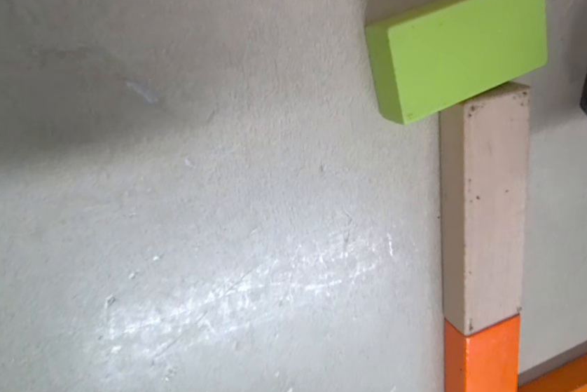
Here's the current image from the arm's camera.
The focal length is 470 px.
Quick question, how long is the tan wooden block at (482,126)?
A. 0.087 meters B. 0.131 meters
A
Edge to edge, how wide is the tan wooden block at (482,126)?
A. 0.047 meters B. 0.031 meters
B
